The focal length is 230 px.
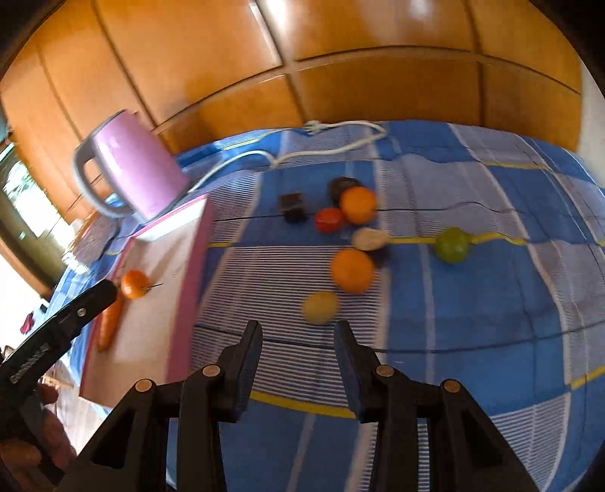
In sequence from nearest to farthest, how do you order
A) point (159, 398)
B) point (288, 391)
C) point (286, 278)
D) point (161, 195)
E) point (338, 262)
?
point (159, 398), point (288, 391), point (338, 262), point (286, 278), point (161, 195)

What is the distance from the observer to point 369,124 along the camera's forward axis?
331mm

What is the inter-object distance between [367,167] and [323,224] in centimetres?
12.5

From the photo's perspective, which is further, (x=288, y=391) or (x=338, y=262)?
(x=338, y=262)

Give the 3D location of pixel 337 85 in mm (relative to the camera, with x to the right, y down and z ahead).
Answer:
(76, -336, 339)

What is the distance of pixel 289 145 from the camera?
0.391 metres

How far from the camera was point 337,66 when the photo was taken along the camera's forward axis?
0.306 m

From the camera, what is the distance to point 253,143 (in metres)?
0.448

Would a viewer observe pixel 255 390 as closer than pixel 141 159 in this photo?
Yes

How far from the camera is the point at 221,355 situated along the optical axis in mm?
87

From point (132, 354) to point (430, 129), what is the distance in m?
0.550

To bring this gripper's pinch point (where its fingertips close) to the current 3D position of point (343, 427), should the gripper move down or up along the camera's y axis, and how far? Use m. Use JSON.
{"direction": "down", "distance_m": 0.068}

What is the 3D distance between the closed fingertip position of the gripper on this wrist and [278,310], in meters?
0.067

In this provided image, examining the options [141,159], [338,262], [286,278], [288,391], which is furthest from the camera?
[141,159]

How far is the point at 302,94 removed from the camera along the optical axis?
0.369 metres

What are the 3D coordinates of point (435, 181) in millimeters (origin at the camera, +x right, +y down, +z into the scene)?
(169, -101, 237)

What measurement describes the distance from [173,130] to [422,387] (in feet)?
2.161

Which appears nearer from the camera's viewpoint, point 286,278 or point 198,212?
point 286,278

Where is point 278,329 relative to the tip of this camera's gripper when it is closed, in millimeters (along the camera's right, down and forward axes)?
(-16, 16, 53)

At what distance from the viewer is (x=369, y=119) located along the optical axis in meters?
0.380

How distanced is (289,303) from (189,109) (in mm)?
513

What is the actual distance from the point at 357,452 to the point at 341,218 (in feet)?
0.655

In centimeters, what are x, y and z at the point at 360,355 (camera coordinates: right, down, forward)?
(2.5, 3.6, 8.6)

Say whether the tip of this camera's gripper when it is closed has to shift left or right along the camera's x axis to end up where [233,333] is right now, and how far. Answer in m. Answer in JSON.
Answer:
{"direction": "left", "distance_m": 0.056}

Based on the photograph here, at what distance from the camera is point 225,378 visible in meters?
0.072

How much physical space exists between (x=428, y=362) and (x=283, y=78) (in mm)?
490

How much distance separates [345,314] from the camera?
175 mm
